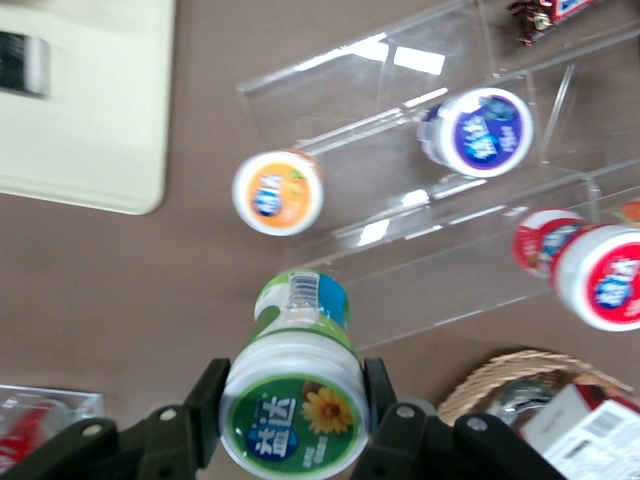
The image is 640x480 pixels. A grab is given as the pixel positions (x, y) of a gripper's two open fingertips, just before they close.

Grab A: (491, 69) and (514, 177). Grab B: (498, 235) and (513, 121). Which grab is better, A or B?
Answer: A

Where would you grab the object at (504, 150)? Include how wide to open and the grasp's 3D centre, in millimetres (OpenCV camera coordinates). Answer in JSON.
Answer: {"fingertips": [[470, 187], [472, 77]], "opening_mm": 75, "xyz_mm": [103, -74, 268]}

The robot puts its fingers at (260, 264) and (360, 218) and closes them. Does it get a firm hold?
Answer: No

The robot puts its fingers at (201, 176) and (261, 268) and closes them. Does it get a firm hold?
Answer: No

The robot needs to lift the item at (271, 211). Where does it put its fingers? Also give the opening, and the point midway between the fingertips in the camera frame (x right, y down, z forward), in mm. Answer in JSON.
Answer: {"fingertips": [[247, 147], [320, 229]], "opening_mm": 78, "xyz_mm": [-29, -37, 279]}

